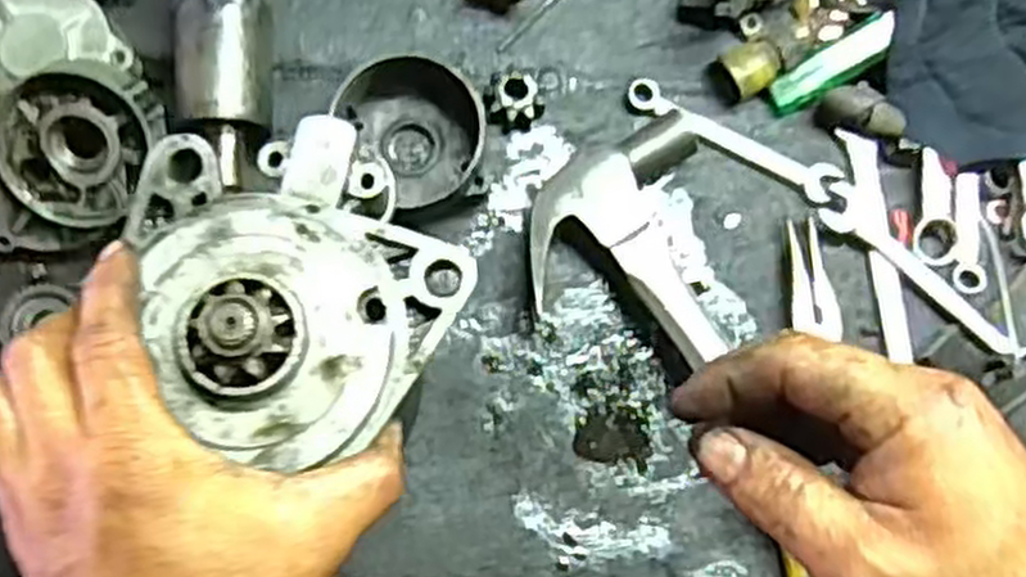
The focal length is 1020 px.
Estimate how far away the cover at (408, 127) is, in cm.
55.0
